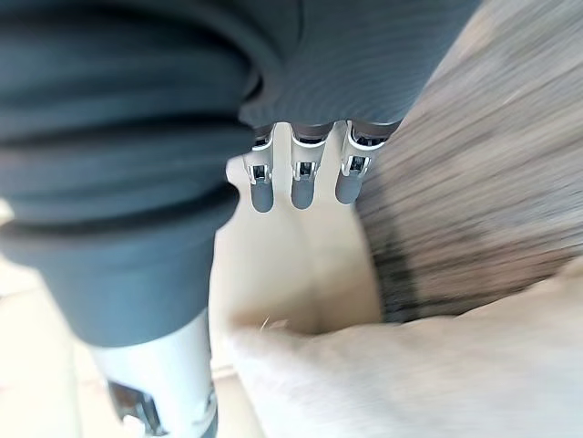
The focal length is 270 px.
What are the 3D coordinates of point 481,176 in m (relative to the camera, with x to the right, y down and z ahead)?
(0.255, -0.069, 0.357)

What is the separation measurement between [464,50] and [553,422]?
427 mm

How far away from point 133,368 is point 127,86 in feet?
0.267

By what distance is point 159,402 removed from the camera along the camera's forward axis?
9.8 centimetres

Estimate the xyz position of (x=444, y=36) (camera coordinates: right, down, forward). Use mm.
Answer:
(36, -44, 62)

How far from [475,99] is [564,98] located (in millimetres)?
92

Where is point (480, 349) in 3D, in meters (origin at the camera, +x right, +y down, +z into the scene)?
(0.169, 0.103, 0.238)

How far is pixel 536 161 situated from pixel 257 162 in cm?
35.8

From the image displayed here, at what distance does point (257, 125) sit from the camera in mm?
78

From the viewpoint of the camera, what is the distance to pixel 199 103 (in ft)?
0.171

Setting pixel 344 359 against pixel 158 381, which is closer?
pixel 158 381

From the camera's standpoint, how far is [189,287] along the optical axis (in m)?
0.077

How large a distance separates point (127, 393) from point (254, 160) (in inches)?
4.18

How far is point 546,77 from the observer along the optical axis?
0.312m

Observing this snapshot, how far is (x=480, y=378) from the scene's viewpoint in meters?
0.212

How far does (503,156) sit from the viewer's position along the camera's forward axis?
13.44 inches

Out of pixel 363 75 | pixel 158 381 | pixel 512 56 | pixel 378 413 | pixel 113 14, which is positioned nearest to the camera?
pixel 113 14

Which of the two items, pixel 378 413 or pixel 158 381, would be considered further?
pixel 378 413

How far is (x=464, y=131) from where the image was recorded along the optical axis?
37.3 cm

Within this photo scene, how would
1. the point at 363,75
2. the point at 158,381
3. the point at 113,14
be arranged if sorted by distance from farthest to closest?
the point at 158,381
the point at 363,75
the point at 113,14

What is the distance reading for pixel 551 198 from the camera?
0.307 metres

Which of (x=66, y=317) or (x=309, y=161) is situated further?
(x=309, y=161)

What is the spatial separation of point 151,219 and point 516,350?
0.295 m
